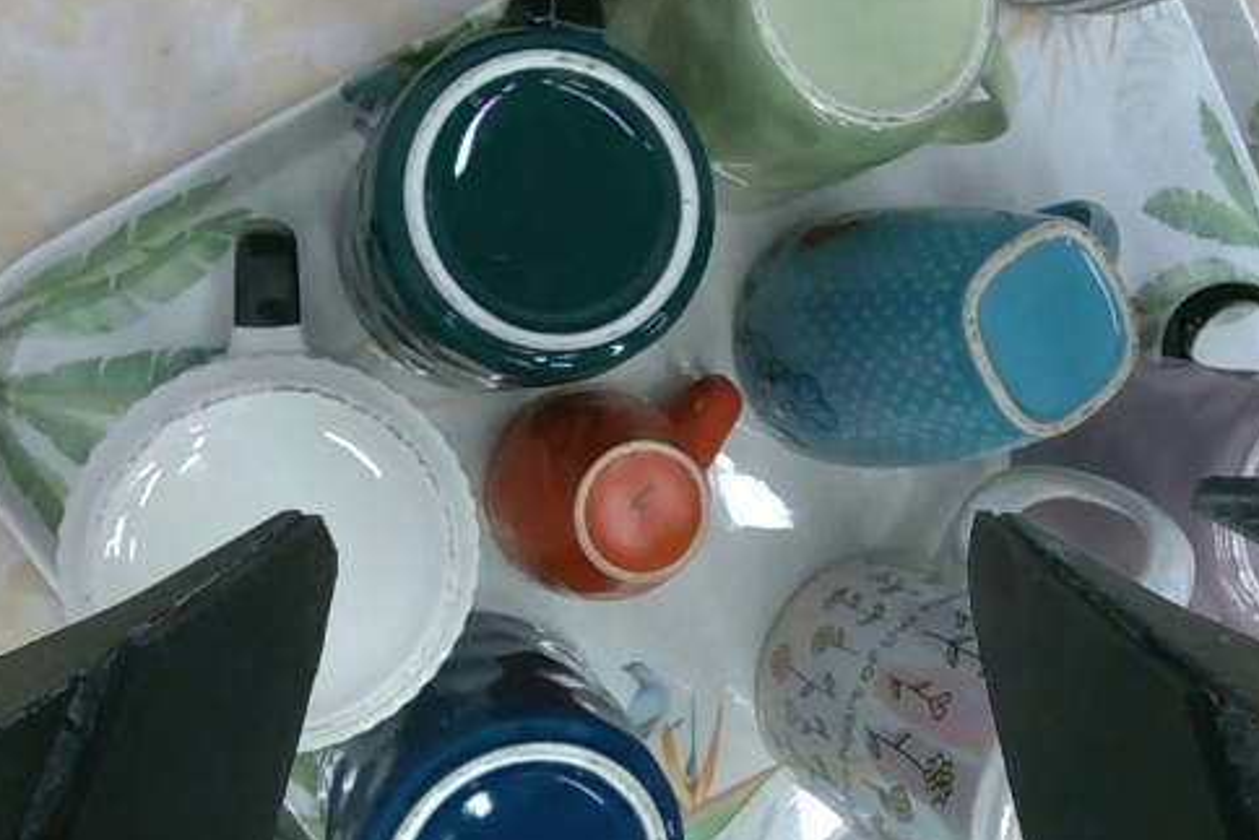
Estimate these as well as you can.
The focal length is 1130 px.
- With the gripper at the image centre, which of its sides is more likely to bump the leaf-print tray at [1151, 131], right or left?
- Right
- Which sits closer to the frame's left border: the blue mug at [937, 331] or the small orange mug at [599, 487]?
- The small orange mug
- To shift the view from the small orange mug at [599, 487] toward the blue mug at [937, 331], should the camera pan left or right?
- Right
